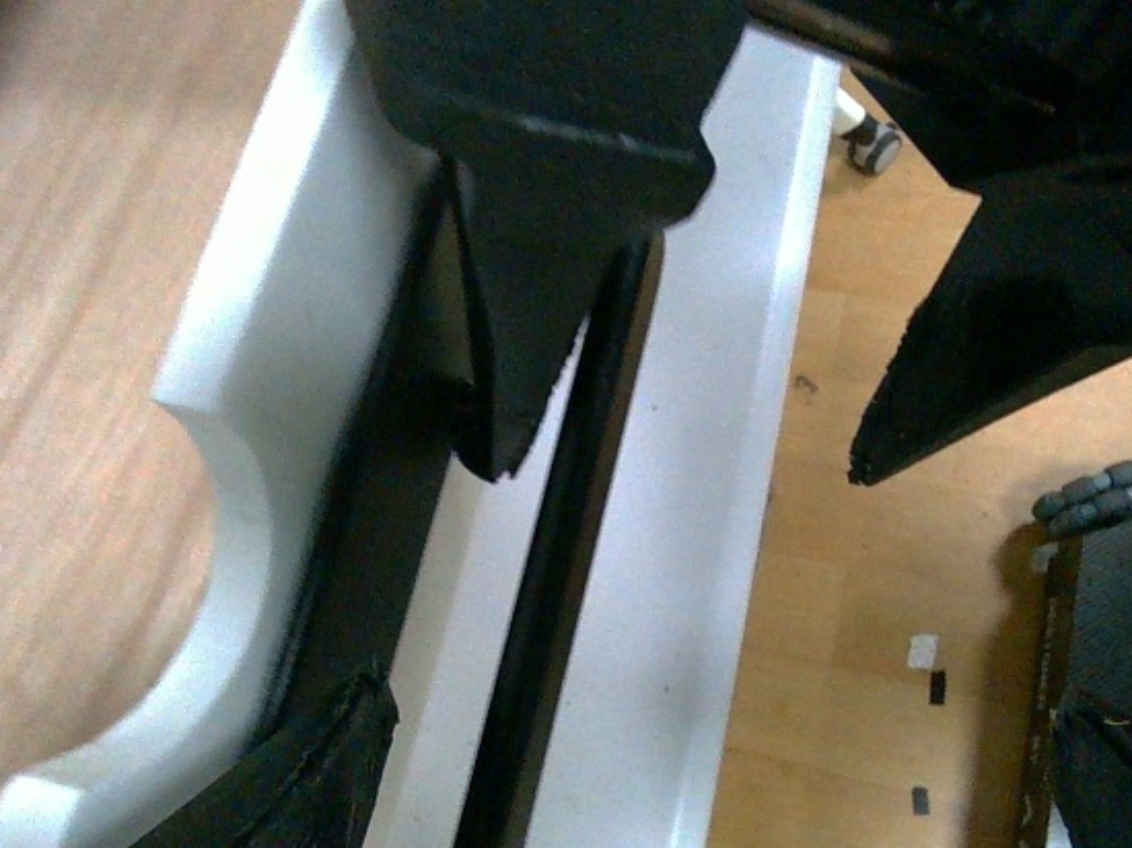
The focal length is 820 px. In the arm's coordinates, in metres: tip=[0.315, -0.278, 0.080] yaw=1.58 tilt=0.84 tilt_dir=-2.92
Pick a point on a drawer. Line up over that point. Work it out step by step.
Drawer: at (254, 342)
Spot straight below the gripper: (800, 745)
Offset right in the picture ≈ -0.044 m
Offset up in the picture ≈ 0.031 m
Picture right, in the arm's axes = (cos(yaw), sin(yaw)) = (cos(1.58), sin(1.58)) = (-0.009, 1.000)
Picture up, in the arm's axes = (-sin(yaw), cos(yaw)) = (-1.000, -0.009)
Move = offset right × picture right + offset up × picture up = -0.044 × (-0.009, 1.000) + 0.031 × (-1.000, -0.009) = (-0.031, -0.044) m
Target = tip + move = (0.315, -0.278) + (-0.031, -0.044) = (0.284, -0.322) m
Distance to move = √((-0.031)² + (-0.044)²) = 0.054 m
Lined up before the move (within 0.02 m)? 0.054 ≥ 0.02, so no
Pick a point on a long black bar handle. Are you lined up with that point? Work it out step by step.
Long black bar handle: at (542, 639)
Spot straight below the gripper: (800, 745)
Offset right in the picture ≈ -0.023 m
Offset up in the picture ≈ 0.005 m
Picture right, in the arm's axes = (cos(yaw), sin(yaw)) = (cos(1.58), sin(1.58)) = (-0.009, 1.000)
Picture up, in the arm's axes = (-sin(yaw), cos(yaw)) = (-1.000, -0.009)
Move = offset right × picture right + offset up × picture up = -0.023 × (-0.009, 1.000) + 0.005 × (-1.000, -0.009) = (-0.005, -0.023) m
Target = tip + move = (0.315, -0.278) + (-0.005, -0.023) = (0.310, -0.301) m
Distance to move = √((-0.005)² + (-0.023)²) = 0.024 m
Lined up (within 0.02 m)? 0.024 ≥ 0.02, so no
